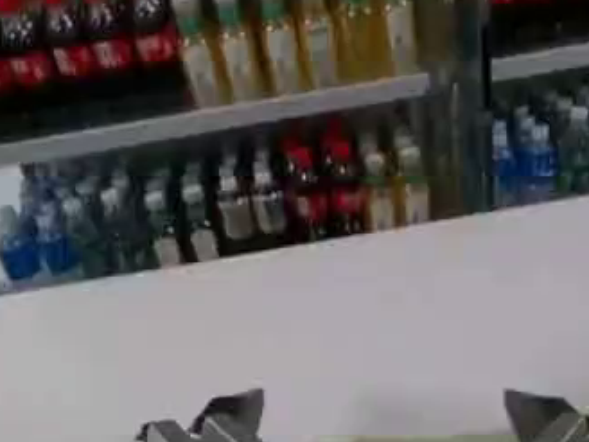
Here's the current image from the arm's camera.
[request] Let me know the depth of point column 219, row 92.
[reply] 1.095 m.
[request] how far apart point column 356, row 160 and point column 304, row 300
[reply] 0.850 m.
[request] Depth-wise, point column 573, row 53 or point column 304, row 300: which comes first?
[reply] Point column 304, row 300.
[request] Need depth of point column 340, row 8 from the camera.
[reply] 1.067 m.
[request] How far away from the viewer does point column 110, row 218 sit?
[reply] 1.166 m.
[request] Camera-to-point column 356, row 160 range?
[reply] 1.191 m.
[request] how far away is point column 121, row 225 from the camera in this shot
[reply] 1.174 m.
